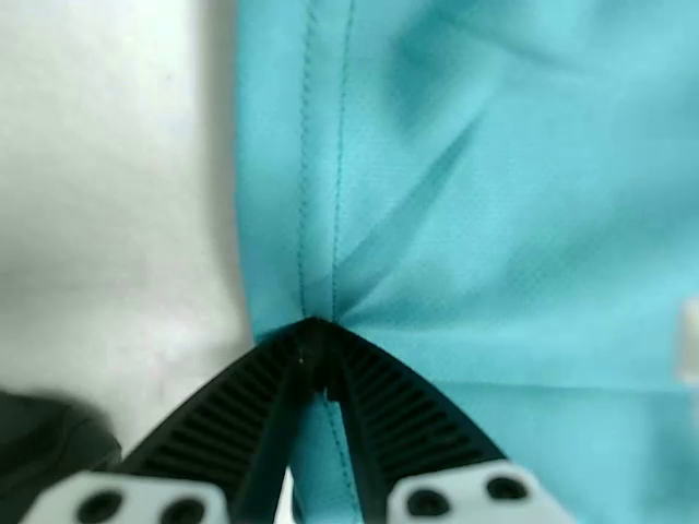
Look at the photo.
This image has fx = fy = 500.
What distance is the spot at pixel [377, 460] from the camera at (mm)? The spot at pixel [377, 460] sits about 82 millimeters away.
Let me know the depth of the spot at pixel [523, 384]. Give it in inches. I'd estimate 5.8 inches.
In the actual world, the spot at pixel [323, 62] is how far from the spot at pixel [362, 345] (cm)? Around 6.3 centimeters, point to point.
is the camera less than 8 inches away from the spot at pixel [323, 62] Yes.
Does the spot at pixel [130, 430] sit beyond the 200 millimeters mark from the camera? No.
